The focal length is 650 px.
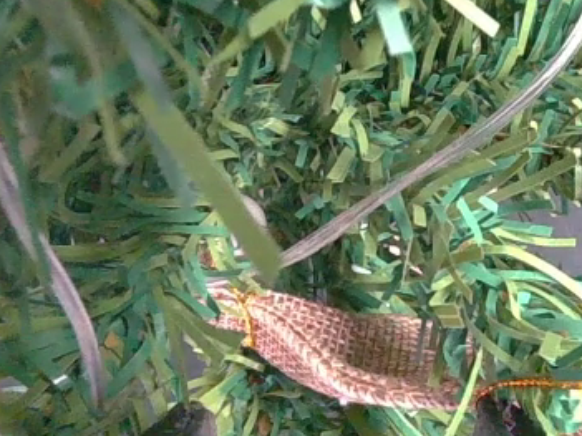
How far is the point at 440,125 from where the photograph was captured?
0.14m

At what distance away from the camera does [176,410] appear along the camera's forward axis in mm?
89

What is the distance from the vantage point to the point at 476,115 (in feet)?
0.46

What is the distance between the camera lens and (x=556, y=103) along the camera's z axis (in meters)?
0.13

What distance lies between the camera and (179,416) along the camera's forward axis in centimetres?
8.7

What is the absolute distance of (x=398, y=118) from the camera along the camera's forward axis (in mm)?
148
